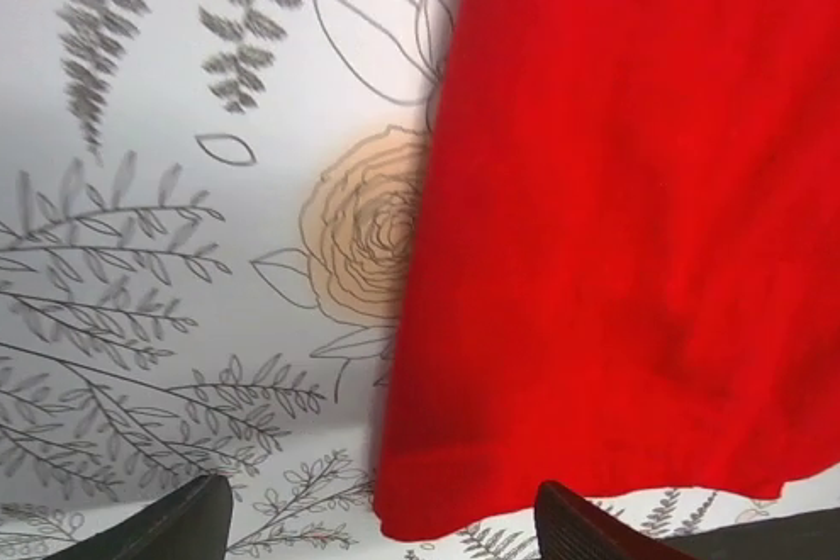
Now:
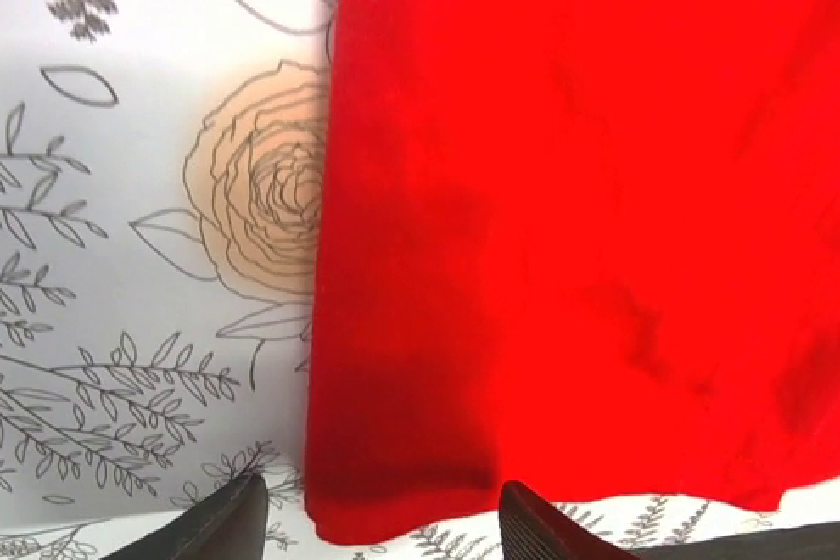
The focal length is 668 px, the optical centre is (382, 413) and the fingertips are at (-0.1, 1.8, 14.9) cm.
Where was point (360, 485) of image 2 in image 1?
[420, 487]
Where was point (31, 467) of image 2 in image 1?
[137, 478]
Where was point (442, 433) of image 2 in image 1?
[493, 438]
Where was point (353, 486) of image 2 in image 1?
[417, 488]
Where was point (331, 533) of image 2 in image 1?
[395, 532]
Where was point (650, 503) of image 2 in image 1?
[664, 496]
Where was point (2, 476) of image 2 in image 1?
[111, 487]
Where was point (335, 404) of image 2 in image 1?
[405, 414]
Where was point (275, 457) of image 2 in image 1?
[348, 463]
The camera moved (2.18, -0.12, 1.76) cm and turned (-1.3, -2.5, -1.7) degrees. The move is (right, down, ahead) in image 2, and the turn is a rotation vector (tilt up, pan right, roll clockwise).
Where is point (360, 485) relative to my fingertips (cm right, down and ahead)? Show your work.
Match in image 1: (420, 487)
Lens distortion: small
With the camera's turn undone = (420, 487) rotated by (1.3, 2.5, 1.7) degrees = (447, 473)
Disparity in x = 447 − 360 = 87 px
Pixels from centre = 447 − 382 = 65 px
Depth = (focal length × move right − pixels from centre × move ahead) ÷ disparity = (668 × 2.18 − 65 × 1.76) ÷ 87 = (1456.24 − 114.4) ÷ 87 = 1341.84 ÷ 87 = 15.4 cm
Right of the camera = (x − centre x) × depth ÷ focal length = (360 − 382) × 15.4 ÷ 668 = -0.5 cm
Down from the camera = (y − centre y) × depth ÷ focal length = (485 − 413) × 15.4 ÷ 668 = 1.7 cm
From the fingertips = (right, down, depth) − fingertips = (-0.5, 1.7, 15.4) − (-0.1, 1.8, 14.9) = (-0.4, -0.1, 0.5) cm
Is that point where the fingertips would close? yes
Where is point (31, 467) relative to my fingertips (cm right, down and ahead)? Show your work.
Match in image 1: (137, 478)
Lens distortion: small
With the camera's turn undone = (137, 478) rotated by (1.3, 2.5, 1.7) degrees = (168, 455)
Disparity in x = 168 − 31 = 137 px
Pixels from centre = 168 − 382 = -214 px
Depth = (focal length × move right − pixels from centre × move ahead) ÷ disparity = (668 × 2.18 − (-214) × 1.76) ÷ 137 = (1456.24 − (-376.64)) ÷ 137 = 1832.88 ÷ 137 = 13.4 cm
Right of the camera = (x − centre x) × depth ÷ focal length = (31 − 382) × 13.4 ÷ 668 = -7.0 cm
Down from the camera = (y − centre y) × depth ÷ focal length = (467 − 413) × 13.4 ÷ 668 = 1.1 cm
From the fingertips = (right, down, depth) − fingertips = (-7.0, 1.1, 13.4) − (-0.1, 1.8, 14.9) = (-6.9, -0.7, -1.5) cm
Is that point where the fingertips would close? no
